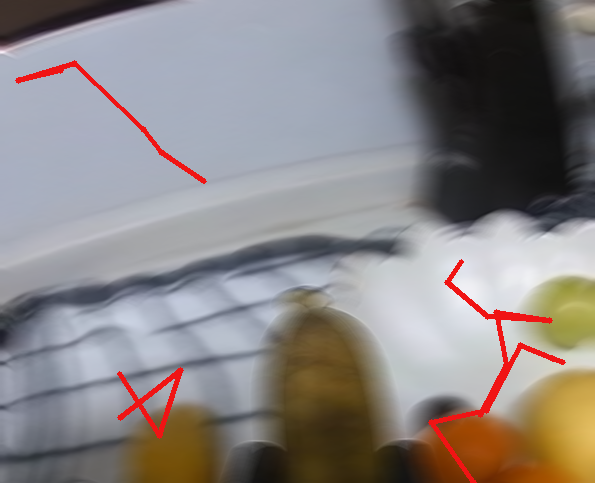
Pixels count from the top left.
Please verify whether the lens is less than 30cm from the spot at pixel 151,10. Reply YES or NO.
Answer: NO
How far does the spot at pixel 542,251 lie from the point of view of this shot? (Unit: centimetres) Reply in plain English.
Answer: 32.2cm, roughly.
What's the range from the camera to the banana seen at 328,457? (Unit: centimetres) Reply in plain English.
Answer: Around 9.4cm.
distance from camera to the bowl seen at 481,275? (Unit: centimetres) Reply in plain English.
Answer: Depth: 32.7cm.
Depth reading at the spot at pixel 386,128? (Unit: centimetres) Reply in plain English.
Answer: Roughly 51.9cm from the viewpoint.
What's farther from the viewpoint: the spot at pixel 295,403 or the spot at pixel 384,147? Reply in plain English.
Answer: The spot at pixel 384,147 is the farther one.
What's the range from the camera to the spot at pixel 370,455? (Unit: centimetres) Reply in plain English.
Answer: Somewhere near 9.8cm.
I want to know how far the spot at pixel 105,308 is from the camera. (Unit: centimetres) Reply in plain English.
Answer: The spot at pixel 105,308 sits about 41.2cm away.
